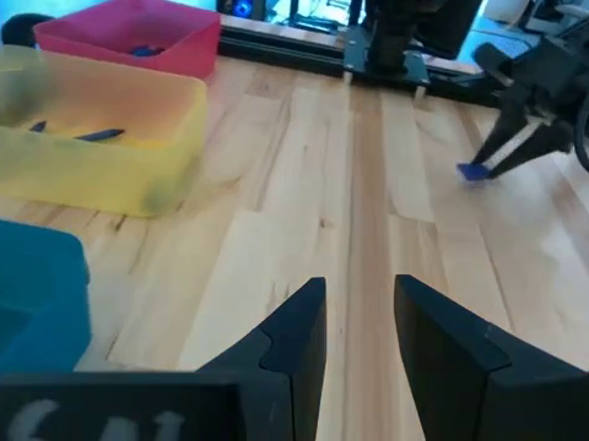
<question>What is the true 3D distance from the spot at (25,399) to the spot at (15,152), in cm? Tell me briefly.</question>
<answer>The straight-line distance between the spot at (25,399) and the spot at (15,152) is 30.4 cm.</answer>
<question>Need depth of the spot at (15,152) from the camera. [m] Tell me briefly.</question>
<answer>Along the camera's viewing axis, the spot at (15,152) is 0.284 m out.</answer>
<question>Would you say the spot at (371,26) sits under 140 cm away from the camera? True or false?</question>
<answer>true</answer>
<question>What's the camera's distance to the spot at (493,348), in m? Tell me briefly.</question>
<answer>The distance between the lens and the spot at (493,348) is 0.063 m.</answer>
